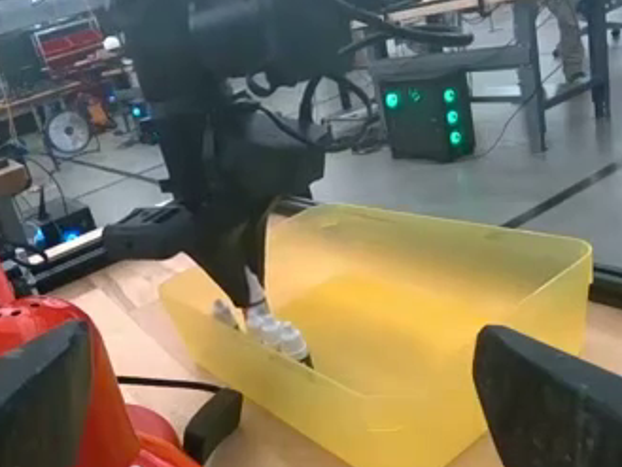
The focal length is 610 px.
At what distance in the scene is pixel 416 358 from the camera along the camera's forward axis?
1.408 feet

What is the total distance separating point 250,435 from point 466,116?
3.26 m

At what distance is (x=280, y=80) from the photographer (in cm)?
34.2

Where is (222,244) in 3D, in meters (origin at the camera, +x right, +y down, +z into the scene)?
(-0.059, 0.008, 0.397)

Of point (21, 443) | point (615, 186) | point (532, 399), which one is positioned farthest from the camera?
point (615, 186)

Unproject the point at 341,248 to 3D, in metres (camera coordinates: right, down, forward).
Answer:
(0.025, 0.014, 0.556)

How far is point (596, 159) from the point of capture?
300.1cm

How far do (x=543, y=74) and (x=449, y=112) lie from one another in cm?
76.0

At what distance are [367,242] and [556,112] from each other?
363.6 cm

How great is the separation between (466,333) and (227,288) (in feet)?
0.56

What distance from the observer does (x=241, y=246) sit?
0.41 metres

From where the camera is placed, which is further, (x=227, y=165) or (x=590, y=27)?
(x=590, y=27)

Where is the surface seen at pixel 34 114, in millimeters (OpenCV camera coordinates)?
(-1784, -772, 3799)

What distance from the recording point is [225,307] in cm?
46.8

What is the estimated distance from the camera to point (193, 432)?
1.131 feet

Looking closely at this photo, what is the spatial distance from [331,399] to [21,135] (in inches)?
156.70

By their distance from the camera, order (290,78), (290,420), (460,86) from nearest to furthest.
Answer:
(290,78), (290,420), (460,86)

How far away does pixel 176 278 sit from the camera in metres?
0.48

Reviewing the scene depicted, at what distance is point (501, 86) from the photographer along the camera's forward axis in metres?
3.77

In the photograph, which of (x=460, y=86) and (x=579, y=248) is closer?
(x=579, y=248)

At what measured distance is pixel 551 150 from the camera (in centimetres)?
329.6

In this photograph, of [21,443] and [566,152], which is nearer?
[21,443]

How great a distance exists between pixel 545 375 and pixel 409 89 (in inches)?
138.62
